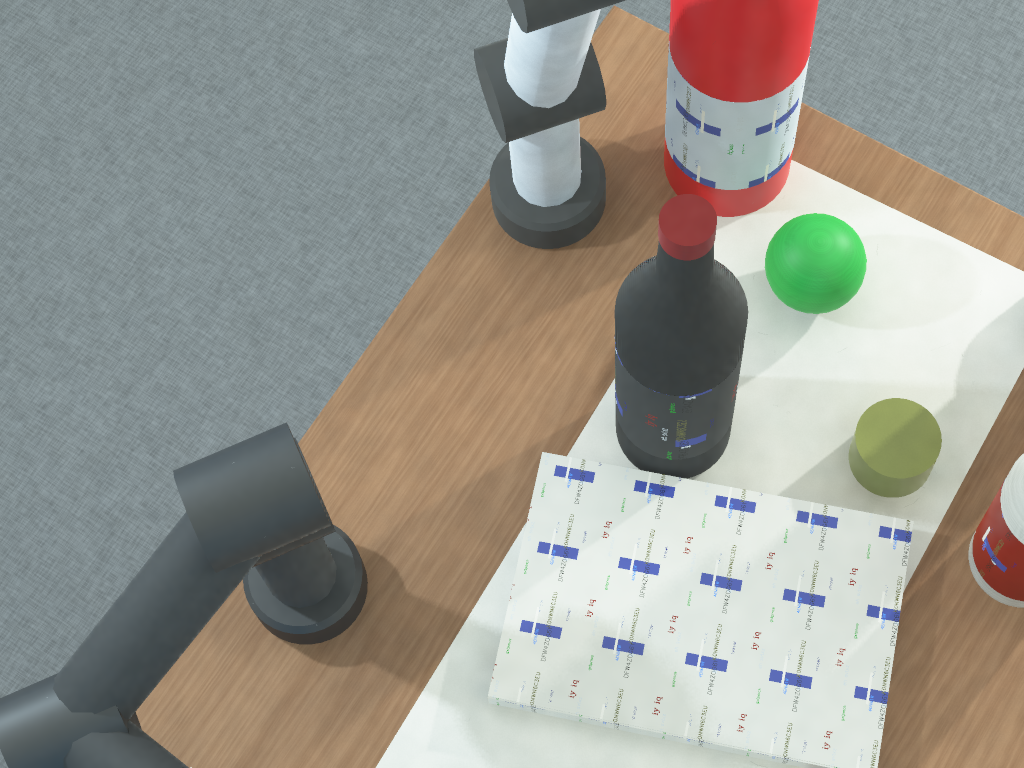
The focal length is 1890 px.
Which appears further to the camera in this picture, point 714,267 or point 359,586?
point 359,586

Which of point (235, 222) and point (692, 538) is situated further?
point (235, 222)

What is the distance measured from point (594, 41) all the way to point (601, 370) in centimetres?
25.6

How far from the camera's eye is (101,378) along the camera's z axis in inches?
78.25

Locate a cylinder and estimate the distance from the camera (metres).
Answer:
(894, 447), 1.199 metres

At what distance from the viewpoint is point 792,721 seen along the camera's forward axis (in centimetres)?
115.9

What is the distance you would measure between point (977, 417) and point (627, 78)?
0.346 m

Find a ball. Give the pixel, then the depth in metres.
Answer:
[815,263], 1.222 metres

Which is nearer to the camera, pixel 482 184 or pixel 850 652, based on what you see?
pixel 850 652

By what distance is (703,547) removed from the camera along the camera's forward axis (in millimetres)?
1204

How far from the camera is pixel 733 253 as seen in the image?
1.297m

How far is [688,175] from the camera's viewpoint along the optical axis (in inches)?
50.21

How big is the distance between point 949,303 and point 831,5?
91.3cm

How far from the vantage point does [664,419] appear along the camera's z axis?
1138mm

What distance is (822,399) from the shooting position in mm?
1254

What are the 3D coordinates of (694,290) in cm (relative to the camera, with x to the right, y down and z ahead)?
(9.8, -5.0, 101.9)

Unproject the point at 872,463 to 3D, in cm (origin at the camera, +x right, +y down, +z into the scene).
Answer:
(22.7, 5.0, 119.5)

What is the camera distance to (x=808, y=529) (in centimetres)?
120.4

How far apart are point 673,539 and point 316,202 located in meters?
0.949
